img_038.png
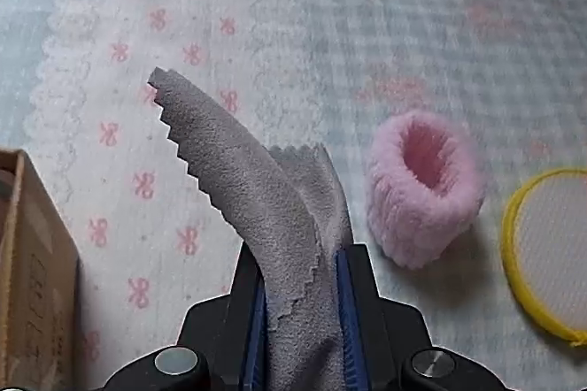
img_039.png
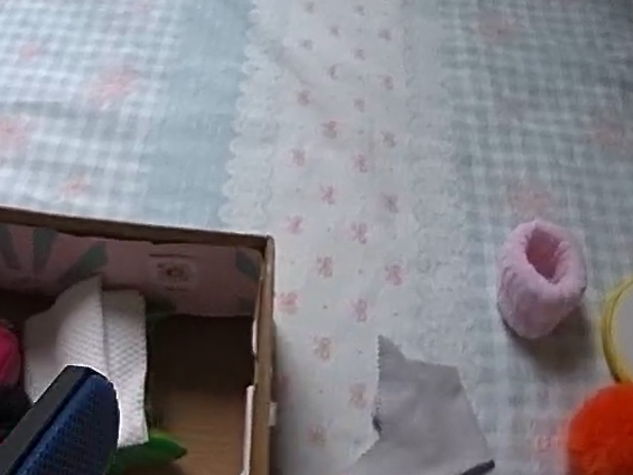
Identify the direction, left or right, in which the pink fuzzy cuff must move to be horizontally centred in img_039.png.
left

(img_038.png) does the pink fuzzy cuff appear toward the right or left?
right

